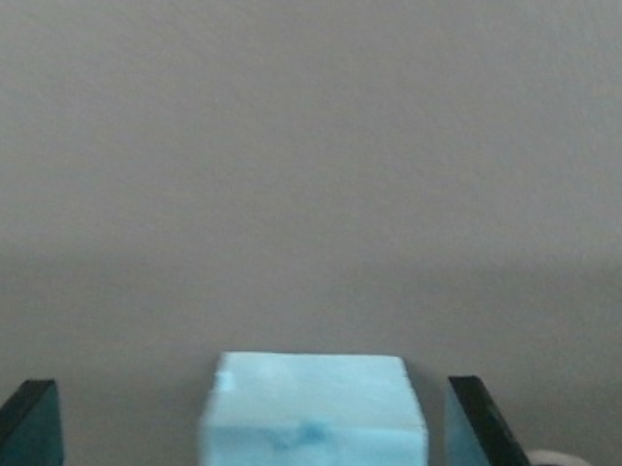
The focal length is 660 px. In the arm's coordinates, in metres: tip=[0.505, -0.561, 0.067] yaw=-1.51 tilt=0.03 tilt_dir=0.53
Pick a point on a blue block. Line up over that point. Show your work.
Blue block: at (310, 458)
Going straight down, the gripper lands at: (272, 332)
Gap right in the image ≈ 0.013 m
Gap up in the image ≈ -0.021 m
Image right, in the arm's axes = (cos(yaw), sin(yaw)) = (cos(-1.51), sin(-1.51)) = (0.061, -0.998)
Image up, in the arm's axes = (-sin(yaw), cos(yaw)) = (0.998, 0.061)
Move = gap right × image right + gap up × image up = 0.013 × (0.061, -0.998) + (-0.021) × (0.998, 0.061) = (-0.020, -0.014) m
Goal = tip + move = (0.505, -0.561) + (-0.020, -0.014) = (0.485, -0.575) m
Length of the move = √((-0.020)² + (-0.014)²) = 0.024 m
Already lined up (within 0.02 m)? 0.024 ≥ 0.02, so no
